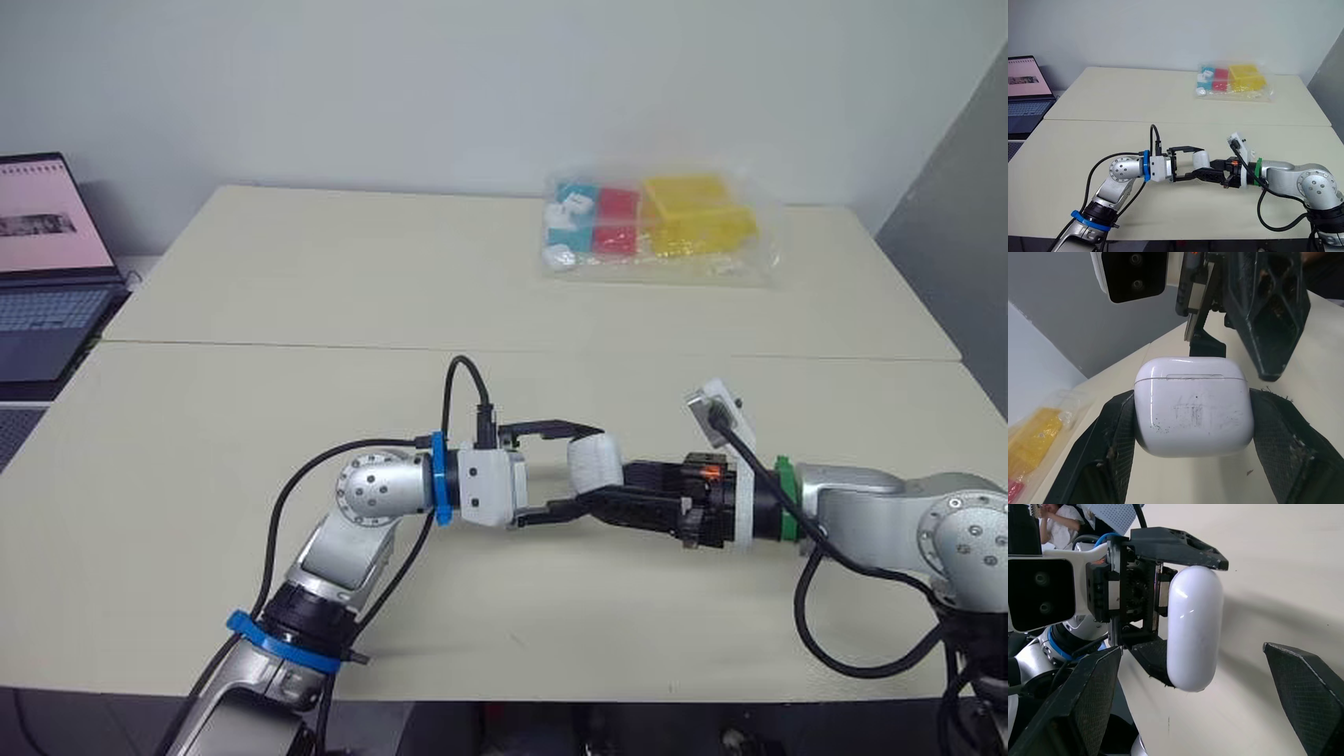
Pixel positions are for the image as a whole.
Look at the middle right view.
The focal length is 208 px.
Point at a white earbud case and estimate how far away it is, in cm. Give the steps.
Pixel: (1195, 410)
Edge pixels: (1135, 408), (1251, 405)
Apparent size = sqrt((1251 - 1135)^2 + (408 - 405)^2) = 116 px
True size: about 4.9 cm
Distance = focal length * true size / apparent size = 208 * 4.9 / 116 = 8.8 cm
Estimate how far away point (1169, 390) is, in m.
0.085
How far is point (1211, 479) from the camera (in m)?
0.197
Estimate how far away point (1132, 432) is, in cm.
8.5
